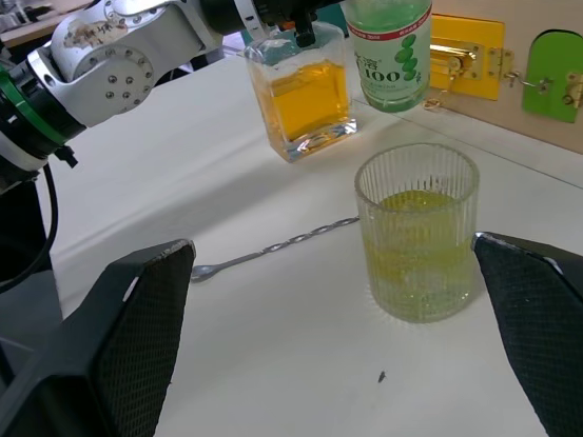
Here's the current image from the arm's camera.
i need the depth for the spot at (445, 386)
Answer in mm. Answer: 227 millimeters
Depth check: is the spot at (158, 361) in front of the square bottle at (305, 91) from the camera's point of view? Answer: Yes
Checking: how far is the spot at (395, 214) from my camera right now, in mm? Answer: 217 millimeters
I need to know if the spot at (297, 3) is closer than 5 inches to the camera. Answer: No
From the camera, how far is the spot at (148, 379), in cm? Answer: 7.2 centimeters
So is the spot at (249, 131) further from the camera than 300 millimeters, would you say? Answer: Yes
